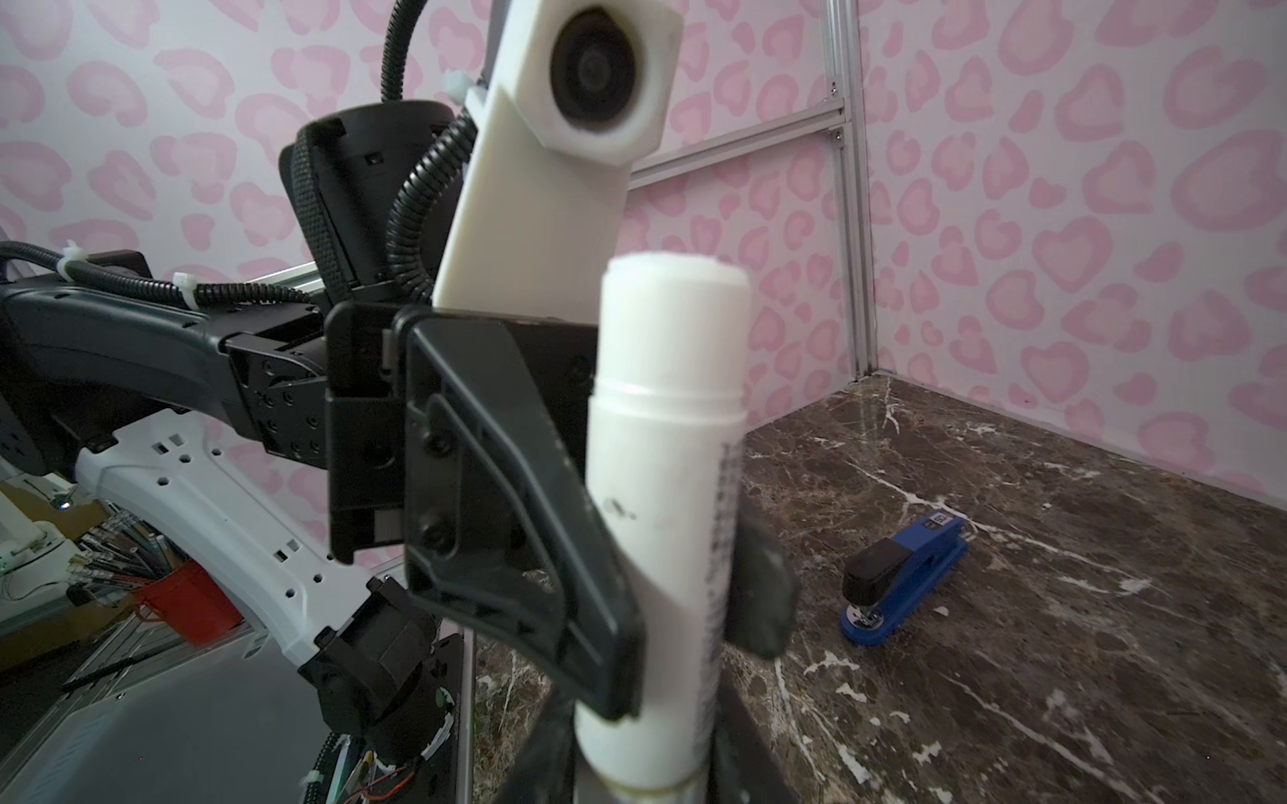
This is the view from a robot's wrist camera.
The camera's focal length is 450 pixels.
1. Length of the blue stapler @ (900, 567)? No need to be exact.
14 centimeters
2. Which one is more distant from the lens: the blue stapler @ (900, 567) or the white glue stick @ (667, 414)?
the blue stapler
